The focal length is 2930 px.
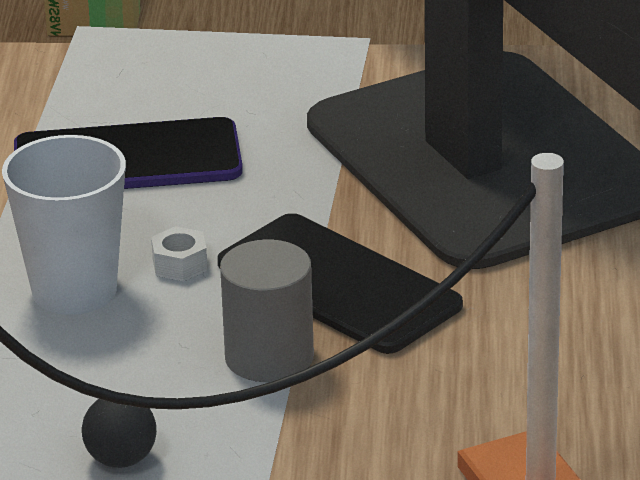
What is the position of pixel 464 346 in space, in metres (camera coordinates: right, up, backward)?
(0.085, -0.063, -1.731)

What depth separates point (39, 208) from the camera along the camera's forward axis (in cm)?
171.7

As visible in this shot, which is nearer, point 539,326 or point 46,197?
point 539,326

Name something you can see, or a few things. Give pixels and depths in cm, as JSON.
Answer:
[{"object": "ball", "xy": [118, 433], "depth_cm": 161.4}, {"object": "phone", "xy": [358, 284], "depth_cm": 177.3}]

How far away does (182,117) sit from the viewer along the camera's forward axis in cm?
195.9

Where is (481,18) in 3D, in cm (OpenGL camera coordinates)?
(10.0, 13.7, -180.7)

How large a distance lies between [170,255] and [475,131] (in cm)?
21.4

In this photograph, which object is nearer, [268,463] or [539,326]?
[539,326]

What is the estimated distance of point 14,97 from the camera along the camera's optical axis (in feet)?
6.520

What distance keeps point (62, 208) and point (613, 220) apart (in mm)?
352

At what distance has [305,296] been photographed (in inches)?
66.42

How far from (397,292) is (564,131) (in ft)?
0.697

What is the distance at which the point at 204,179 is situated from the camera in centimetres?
188.7

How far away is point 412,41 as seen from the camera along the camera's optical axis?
3.270m

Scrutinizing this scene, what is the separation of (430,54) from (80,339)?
0.301 m

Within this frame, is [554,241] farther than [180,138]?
No

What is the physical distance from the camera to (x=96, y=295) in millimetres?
1765

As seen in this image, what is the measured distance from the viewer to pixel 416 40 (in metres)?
3.272
